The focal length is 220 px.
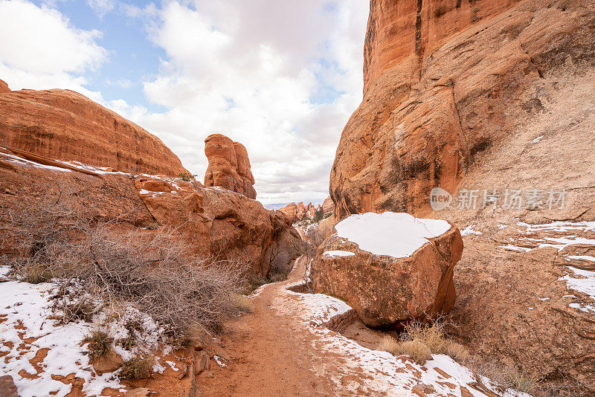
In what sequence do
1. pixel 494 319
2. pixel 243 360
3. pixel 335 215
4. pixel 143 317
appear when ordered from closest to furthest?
pixel 143 317
pixel 243 360
pixel 494 319
pixel 335 215

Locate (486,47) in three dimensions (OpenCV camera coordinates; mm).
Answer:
(10151, -8109, 11633)

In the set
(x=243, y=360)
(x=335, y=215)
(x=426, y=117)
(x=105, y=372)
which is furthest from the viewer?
(x=335, y=215)

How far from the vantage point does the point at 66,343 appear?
8.27 feet

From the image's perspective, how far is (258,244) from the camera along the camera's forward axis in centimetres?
1315

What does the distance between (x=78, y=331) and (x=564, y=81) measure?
1674cm

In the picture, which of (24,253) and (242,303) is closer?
(24,253)

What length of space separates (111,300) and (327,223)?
2122 centimetres

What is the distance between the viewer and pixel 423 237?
603 centimetres

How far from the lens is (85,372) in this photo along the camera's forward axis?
7.70ft

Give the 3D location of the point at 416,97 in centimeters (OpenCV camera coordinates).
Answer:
(734, -628, 1338)

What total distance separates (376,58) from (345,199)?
1161 centimetres

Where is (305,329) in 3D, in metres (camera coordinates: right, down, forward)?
(0.19, 3.15, 5.18)

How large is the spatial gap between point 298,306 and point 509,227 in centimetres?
783

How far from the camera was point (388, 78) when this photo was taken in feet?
50.6

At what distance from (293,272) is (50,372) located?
15.6 m

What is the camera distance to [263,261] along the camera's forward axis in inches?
577

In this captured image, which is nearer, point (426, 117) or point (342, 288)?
point (342, 288)

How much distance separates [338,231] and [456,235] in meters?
3.46

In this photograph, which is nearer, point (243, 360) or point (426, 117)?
point (243, 360)

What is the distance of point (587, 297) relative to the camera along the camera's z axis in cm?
482

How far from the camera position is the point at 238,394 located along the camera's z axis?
121 inches

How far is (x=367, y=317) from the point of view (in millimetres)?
5883
